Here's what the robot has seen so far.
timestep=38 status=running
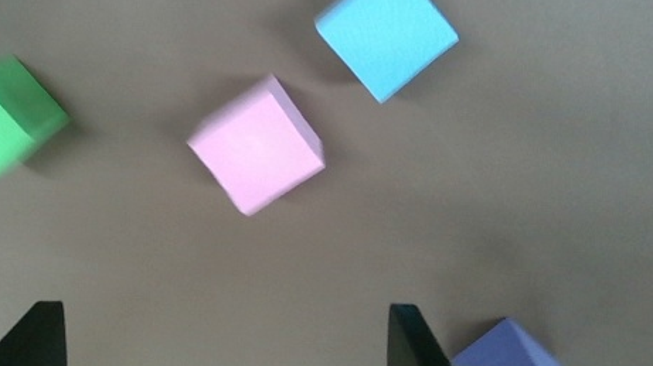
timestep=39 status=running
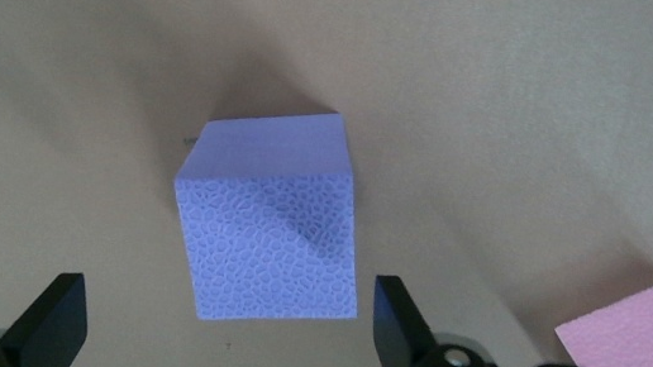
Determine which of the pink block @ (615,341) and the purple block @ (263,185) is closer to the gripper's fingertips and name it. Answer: the purple block
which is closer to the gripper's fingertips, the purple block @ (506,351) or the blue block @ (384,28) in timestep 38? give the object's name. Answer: the blue block
